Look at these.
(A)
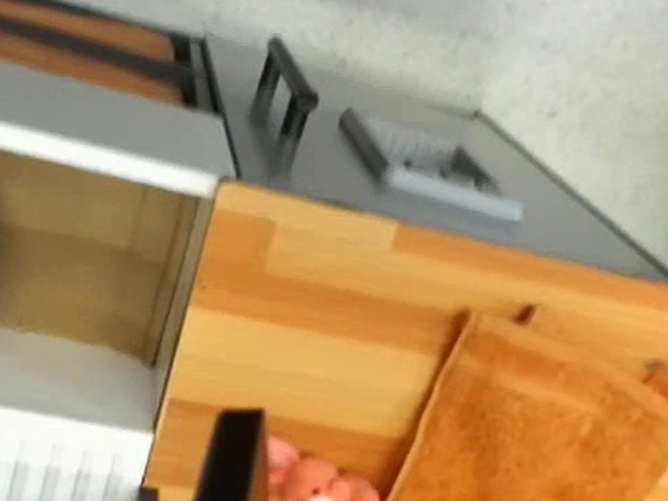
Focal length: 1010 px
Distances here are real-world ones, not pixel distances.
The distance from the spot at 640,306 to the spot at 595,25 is 0.637 m.
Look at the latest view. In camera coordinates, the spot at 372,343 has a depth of 0.603 m.
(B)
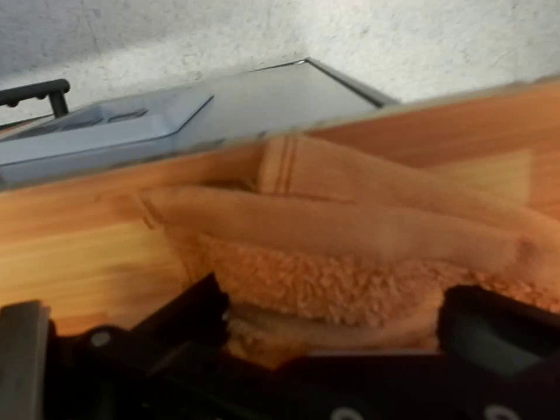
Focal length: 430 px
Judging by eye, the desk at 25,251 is 0.131 m from the camera.
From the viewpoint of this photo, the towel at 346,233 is 0.127 m away.
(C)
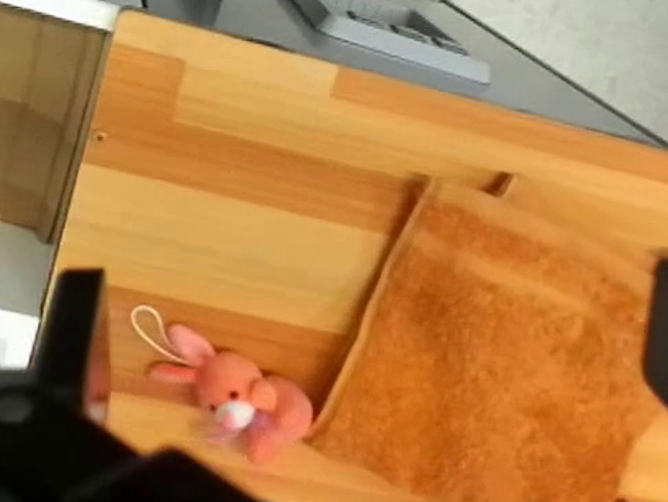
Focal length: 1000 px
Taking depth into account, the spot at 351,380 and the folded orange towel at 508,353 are 0.078 m apart.
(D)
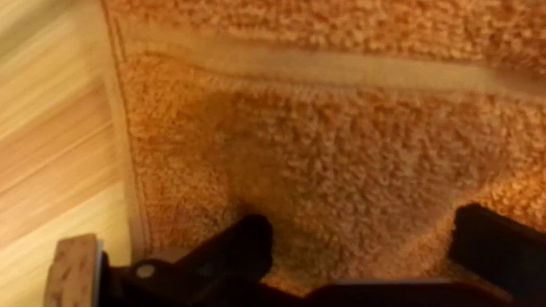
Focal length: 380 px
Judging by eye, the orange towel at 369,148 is 0.112 m from the camera.
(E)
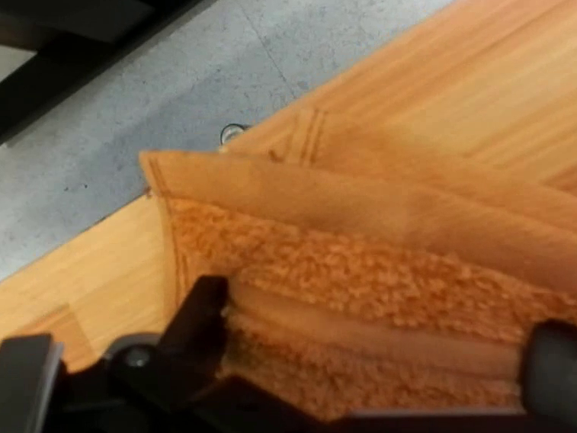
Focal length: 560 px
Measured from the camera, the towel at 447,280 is 0.130 m away.
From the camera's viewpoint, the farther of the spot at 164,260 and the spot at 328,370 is the spot at 164,260.
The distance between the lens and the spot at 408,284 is 0.132 m.
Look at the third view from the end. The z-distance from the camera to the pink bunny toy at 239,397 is 0.507 m.
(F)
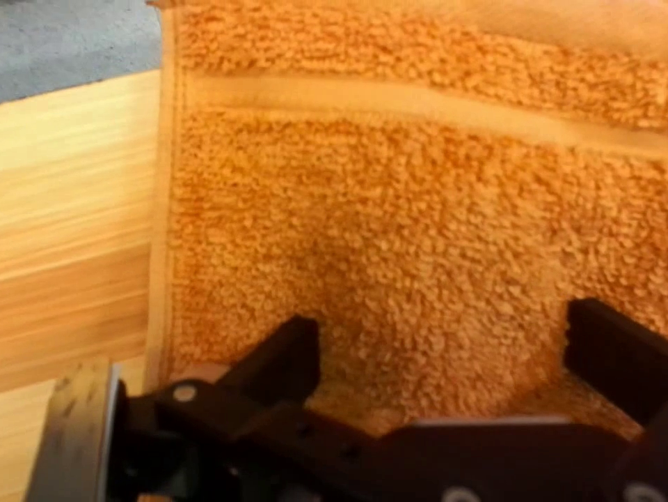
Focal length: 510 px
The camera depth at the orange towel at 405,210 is 0.136 m.
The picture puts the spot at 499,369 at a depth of 0.144 m.
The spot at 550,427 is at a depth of 0.091 m.
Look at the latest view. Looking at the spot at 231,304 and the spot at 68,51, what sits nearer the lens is the spot at 231,304.
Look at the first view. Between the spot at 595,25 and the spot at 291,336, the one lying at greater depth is the spot at 595,25.
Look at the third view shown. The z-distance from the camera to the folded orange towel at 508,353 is 0.512 m.
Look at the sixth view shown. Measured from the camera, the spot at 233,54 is 0.136 m away.
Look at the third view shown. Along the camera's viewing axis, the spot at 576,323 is 0.519 m out.
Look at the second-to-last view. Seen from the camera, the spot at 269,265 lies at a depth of 0.140 m.
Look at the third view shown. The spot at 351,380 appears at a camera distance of 0.514 m.
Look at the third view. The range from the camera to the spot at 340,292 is 0.515 m.
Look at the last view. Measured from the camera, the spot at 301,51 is 0.135 m away.
